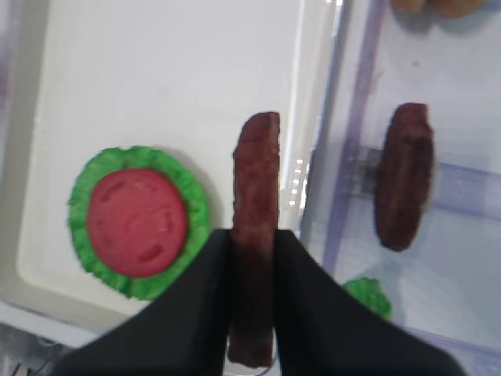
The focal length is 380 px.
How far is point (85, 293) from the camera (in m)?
0.336
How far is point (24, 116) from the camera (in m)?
0.324
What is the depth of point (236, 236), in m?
0.108
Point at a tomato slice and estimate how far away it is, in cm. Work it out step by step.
Position in the image: (136, 218)
Edges: (136, 169), (136, 276)
Size in the image = 276 - 169 = 107 px
Physical size ≈ 8.2 cm
Distance from the camera = focal length * physical size / size in the image = 380 * 8.2 / 107 = 29.1 cm
